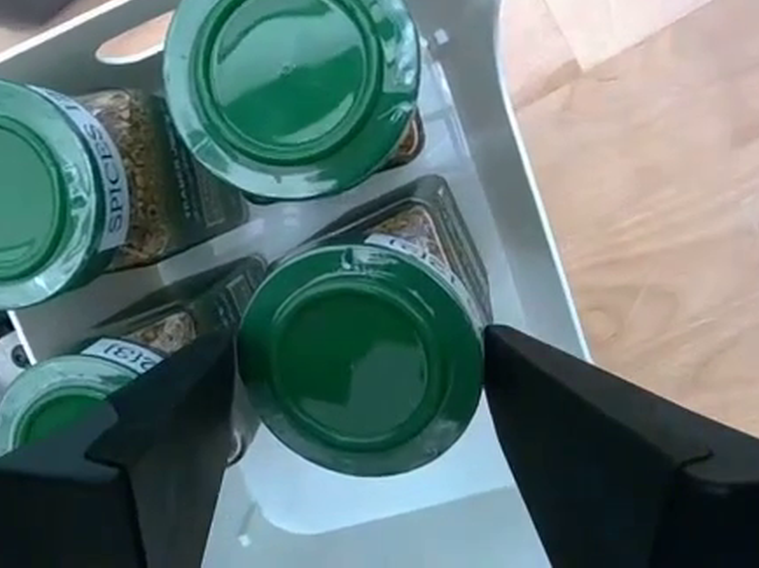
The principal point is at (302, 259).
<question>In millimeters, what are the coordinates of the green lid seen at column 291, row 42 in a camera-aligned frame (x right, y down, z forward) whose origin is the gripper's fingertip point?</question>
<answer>(-12, -54, -17)</answer>
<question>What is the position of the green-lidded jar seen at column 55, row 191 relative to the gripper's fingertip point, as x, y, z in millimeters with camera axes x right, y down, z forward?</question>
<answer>(-55, -32, -6)</answer>
